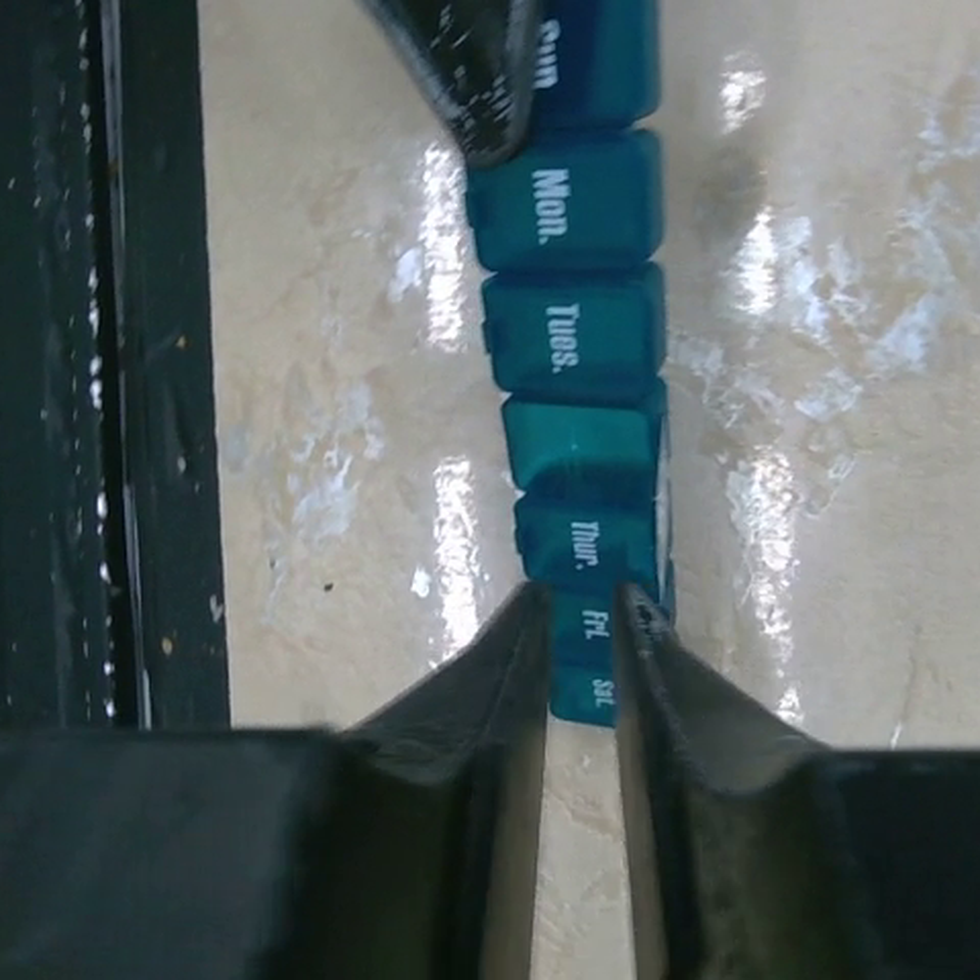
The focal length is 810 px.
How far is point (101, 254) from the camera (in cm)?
28.6
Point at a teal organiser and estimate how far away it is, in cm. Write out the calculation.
Location: (568, 337)
Edges: (487, 341), (664, 332)
Apparent span = √((664 - 487)² + (341 - 332)²) = 177 px
True span ≈ 4.0 cm
Distance = focal length · true span / apparent span = 810 · 4.0 / 177 = 18.3 cm
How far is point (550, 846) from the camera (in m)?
0.270
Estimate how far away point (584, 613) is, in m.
0.211
